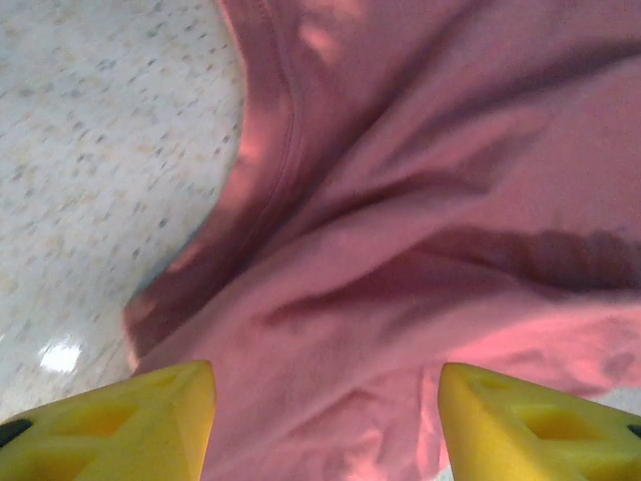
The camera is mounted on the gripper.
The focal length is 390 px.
Pixel 529,54 is how far from the camera? In metres, please. Answer in JSON.
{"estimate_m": 0.223}
hey which is further back, pixel 85,410 or pixel 165,126
Answer in JSON.
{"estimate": "pixel 165,126"}
I want to know how far pixel 417,123 is from the camera. In metres, please. Answer in JSON.
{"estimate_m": 0.205}
